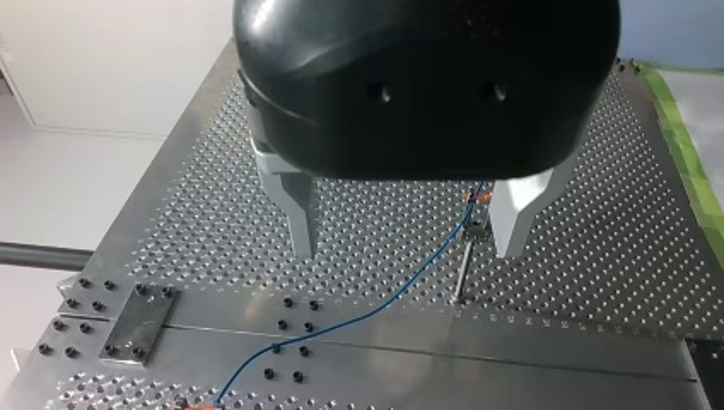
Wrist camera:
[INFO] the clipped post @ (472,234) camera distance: 0.527 m
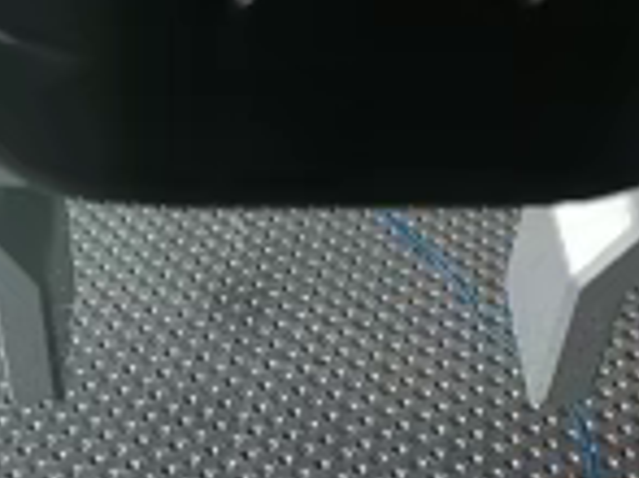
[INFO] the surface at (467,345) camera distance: 0.800 m
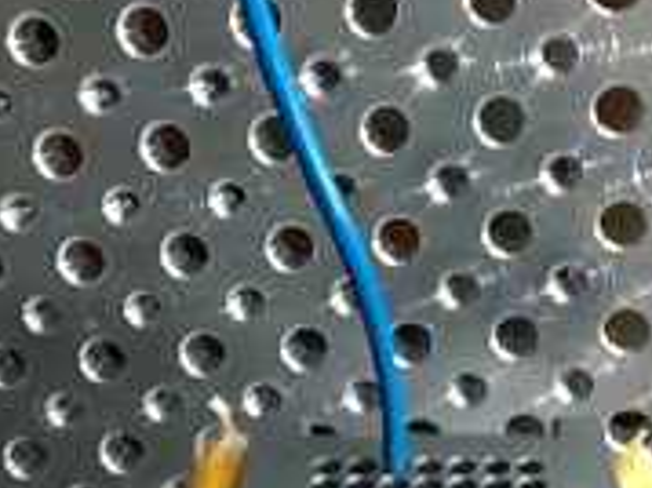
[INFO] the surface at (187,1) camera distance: 0.193 m
